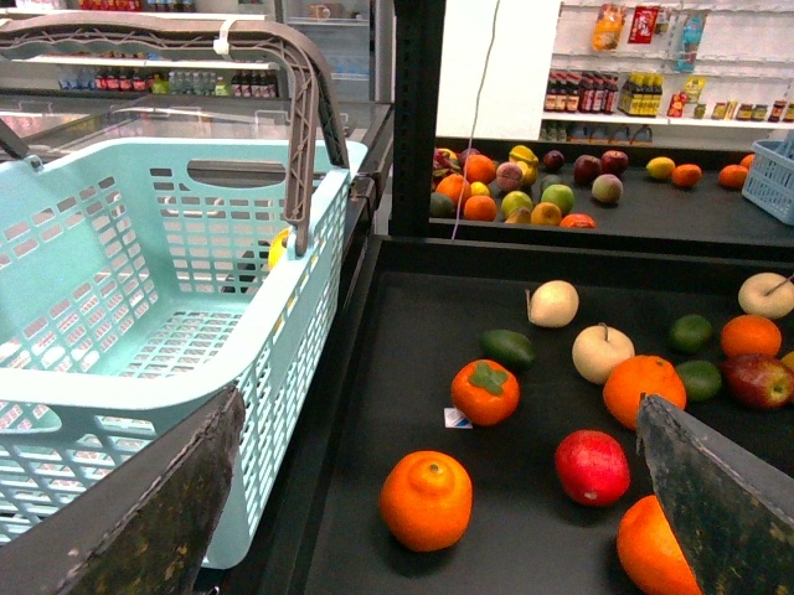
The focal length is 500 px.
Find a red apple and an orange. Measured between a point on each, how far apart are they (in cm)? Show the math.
Red apple: at (759, 378), depth ≈ 66.4 cm
Orange: at (426, 492), depth ≈ 45.7 cm
Offset across the image ≈ 47.1 cm
Depth offset = 66.4 − 45.7 = 20.7 cm
Total distance = √(offset across the image² + depth offset²) = √(47.1² + 20.7²) = 51.4 cm
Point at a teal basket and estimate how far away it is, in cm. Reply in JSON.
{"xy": [142, 298], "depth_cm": 54.0}
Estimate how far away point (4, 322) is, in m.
0.379
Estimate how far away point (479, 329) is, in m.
0.814
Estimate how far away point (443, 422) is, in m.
0.634
